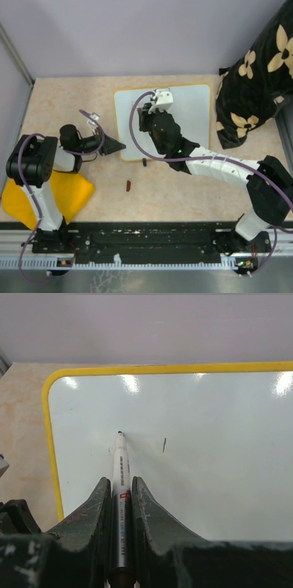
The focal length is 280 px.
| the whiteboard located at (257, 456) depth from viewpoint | 18.9 centimeters |
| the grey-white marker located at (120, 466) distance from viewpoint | 14.9 centimeters |
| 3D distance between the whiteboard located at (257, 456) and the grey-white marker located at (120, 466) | 9.7 centimeters |
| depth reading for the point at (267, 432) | 18.2 centimeters |
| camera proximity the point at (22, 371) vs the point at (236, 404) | The point at (236, 404) |
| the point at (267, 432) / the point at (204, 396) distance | 4.7 centimeters |
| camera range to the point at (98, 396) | 21.2 centimeters |
